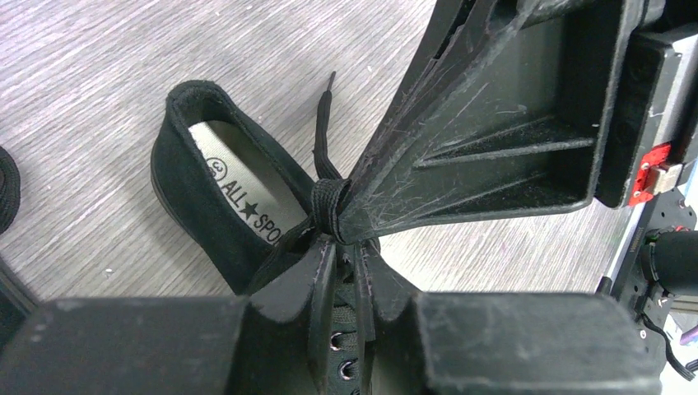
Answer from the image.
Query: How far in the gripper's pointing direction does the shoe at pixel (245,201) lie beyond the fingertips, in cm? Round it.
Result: 4 centimetres.
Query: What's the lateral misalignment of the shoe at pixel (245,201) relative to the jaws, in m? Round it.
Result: Left: 0.05 metres.
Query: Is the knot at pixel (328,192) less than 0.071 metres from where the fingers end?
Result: Yes.
